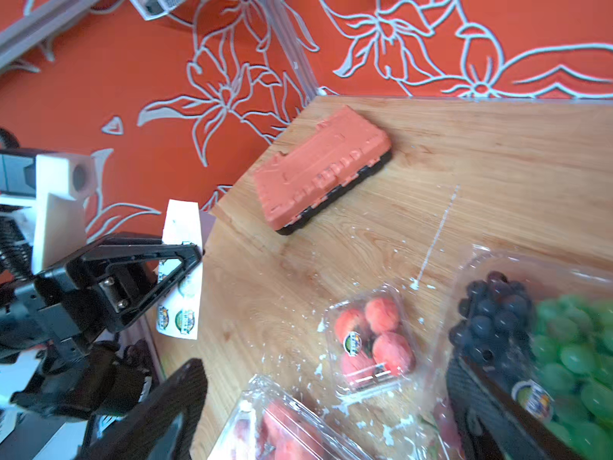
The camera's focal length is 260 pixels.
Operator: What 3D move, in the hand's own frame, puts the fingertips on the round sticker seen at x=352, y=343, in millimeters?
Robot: 27 mm right, 157 mm down, 144 mm forward
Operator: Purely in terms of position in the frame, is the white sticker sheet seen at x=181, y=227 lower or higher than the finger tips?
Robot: higher
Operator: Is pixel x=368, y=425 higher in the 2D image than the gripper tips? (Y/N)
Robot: N
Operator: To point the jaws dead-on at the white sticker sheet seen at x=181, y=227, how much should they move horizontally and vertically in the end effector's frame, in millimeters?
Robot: 136 mm left, 20 mm down
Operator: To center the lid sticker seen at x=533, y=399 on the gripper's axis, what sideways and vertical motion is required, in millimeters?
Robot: 138 mm right, 88 mm down
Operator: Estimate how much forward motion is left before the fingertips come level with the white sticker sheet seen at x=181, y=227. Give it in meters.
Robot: 0.146 m
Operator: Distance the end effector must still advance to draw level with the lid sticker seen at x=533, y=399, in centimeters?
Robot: 4.4 cm
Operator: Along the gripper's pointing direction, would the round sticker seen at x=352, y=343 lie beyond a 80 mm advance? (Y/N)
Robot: Y
